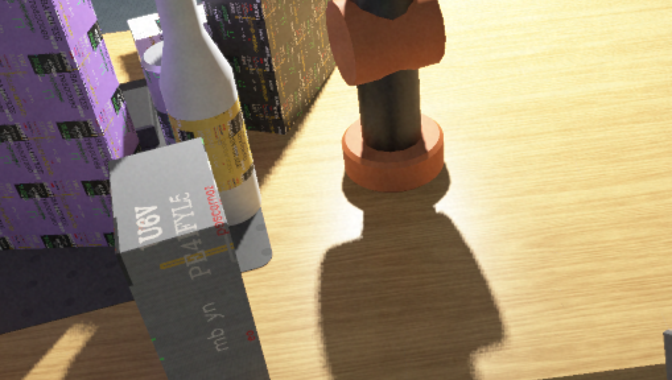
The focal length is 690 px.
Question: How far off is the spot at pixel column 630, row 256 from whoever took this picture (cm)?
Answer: roughly 54.9 cm

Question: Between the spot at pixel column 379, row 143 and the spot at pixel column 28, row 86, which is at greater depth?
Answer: the spot at pixel column 379, row 143

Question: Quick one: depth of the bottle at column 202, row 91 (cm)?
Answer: roughly 54.7 cm

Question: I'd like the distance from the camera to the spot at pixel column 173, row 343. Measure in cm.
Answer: roughly 44.4 cm

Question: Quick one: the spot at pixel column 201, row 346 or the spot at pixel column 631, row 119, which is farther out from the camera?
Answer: the spot at pixel column 631, row 119

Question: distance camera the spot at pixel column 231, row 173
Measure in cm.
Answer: roughly 60.1 cm

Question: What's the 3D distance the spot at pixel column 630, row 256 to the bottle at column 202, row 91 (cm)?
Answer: roughly 36.5 cm

